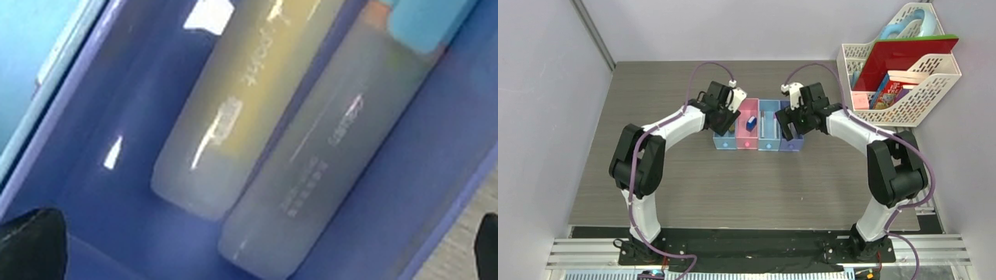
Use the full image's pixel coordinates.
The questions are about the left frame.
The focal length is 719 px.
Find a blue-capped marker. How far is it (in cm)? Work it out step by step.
Position in the image: (378, 83)
Edges: (336, 53), (408, 100)
Span in pixels = √((408 − 336)² + (100 − 53)²) = 86 px
Real span ≈ 2.2 cm
Depth = focal length × real span ÷ span in pixels = 719 × 2.2 ÷ 86 = 18.4 cm
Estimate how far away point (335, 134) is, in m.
0.188
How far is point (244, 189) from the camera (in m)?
0.195
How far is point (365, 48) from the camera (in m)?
0.183
